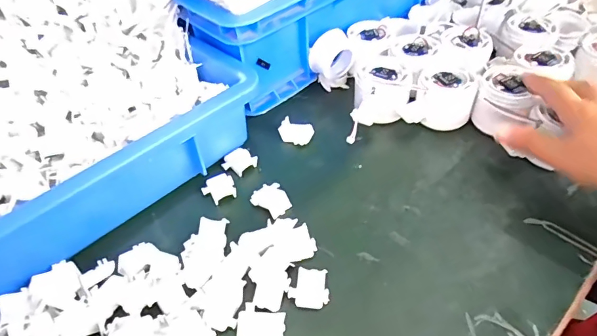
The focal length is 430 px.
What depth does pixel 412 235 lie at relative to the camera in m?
0.365

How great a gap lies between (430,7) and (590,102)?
296 mm

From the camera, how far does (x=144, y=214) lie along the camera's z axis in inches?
15.75

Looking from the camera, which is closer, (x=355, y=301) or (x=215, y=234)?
(x=355, y=301)

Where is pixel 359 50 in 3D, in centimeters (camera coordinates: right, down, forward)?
(6.9, -13.3, 48.6)

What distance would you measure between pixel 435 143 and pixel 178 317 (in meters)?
0.290

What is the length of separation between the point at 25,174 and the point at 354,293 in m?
0.285

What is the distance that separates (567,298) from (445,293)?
3.46 inches

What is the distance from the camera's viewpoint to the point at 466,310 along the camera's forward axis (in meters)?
0.316

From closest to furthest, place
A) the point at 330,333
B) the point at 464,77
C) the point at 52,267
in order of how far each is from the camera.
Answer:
the point at 330,333, the point at 52,267, the point at 464,77

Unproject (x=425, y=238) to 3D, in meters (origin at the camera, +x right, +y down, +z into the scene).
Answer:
(0.107, 0.059, 0.362)

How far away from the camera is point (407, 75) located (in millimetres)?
444

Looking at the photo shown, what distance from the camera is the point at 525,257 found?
343mm

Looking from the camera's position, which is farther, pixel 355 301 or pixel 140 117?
pixel 140 117

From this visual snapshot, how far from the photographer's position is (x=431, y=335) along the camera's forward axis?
1.004ft

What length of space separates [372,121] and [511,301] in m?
0.209

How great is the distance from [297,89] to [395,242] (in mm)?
220

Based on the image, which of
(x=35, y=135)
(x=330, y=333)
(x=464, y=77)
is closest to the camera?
(x=330, y=333)

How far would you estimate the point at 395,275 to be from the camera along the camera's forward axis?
337 millimetres

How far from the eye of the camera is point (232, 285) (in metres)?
0.338

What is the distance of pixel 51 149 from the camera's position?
1.248 ft

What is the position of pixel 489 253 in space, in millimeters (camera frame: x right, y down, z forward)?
(154, 69, 346)

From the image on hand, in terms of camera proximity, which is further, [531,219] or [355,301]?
[531,219]
